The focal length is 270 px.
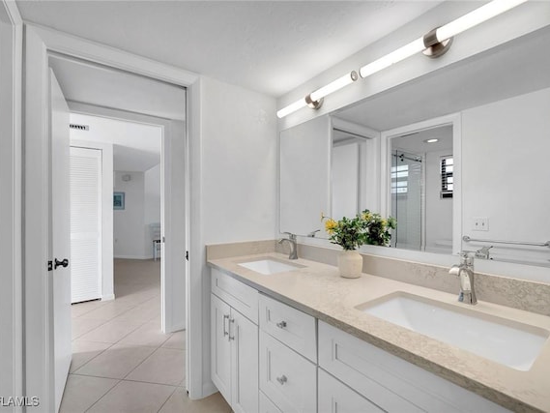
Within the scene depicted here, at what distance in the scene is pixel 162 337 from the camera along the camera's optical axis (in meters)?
2.62

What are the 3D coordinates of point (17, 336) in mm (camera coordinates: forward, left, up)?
(1262, 1167, -589)

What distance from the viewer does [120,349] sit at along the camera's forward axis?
238 centimetres

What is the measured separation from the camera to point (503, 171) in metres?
1.01

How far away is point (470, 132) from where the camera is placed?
111cm

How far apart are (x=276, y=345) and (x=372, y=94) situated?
1360 mm

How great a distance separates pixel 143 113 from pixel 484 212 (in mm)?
2765

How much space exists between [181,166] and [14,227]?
164 centimetres

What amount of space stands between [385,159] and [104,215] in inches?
137

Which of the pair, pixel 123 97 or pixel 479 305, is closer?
pixel 479 305

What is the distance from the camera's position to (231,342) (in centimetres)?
156

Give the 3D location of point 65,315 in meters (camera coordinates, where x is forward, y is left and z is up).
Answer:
(1.85, 1.40, -0.73)

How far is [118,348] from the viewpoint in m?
2.39

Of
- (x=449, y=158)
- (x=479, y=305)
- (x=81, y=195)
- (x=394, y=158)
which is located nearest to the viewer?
(x=479, y=305)

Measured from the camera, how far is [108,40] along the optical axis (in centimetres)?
149

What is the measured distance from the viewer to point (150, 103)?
2.36 meters

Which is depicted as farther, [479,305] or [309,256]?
[309,256]

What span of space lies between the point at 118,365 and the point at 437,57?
2.89 metres

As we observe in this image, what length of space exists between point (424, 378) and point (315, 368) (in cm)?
42

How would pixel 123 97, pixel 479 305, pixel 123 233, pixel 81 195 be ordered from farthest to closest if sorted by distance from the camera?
pixel 123 233 > pixel 81 195 > pixel 123 97 > pixel 479 305

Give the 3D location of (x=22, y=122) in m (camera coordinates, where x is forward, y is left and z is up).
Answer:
(1.33, 1.21, 0.40)

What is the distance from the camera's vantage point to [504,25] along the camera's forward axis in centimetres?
100
